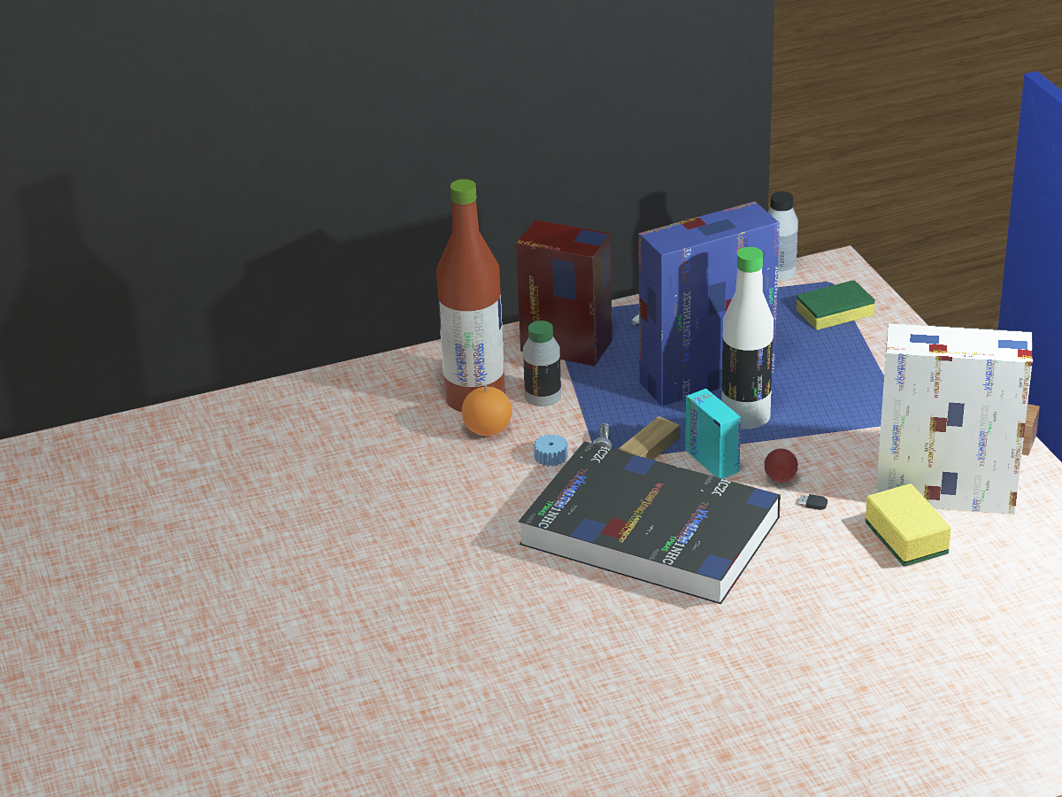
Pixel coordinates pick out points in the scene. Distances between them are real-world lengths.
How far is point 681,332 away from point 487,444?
0.273 metres

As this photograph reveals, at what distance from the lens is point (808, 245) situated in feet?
15.246

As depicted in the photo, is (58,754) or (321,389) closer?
(58,754)

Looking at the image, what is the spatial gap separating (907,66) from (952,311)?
1080mm

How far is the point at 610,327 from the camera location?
2.862 metres

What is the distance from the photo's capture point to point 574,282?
2.773 meters

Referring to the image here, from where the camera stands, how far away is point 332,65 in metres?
2.951

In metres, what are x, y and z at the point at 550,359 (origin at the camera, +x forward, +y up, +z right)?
(2.730, 0.047, 0.024)

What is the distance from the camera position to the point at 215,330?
10.191 feet

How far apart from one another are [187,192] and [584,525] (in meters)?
0.812

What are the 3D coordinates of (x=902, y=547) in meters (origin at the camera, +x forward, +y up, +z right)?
(2.477, -0.166, 0.413)

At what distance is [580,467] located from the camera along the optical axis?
8.539 ft

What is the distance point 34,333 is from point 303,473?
0.553 metres

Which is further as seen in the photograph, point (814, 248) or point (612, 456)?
point (814, 248)

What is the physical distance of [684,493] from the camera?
2.554 meters

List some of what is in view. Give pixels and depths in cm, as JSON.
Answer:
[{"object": "book", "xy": [650, 521], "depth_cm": 251.4}, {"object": "gear", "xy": [550, 450], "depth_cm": 265.8}]

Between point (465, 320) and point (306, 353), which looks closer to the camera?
point (465, 320)

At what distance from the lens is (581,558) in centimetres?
250.9
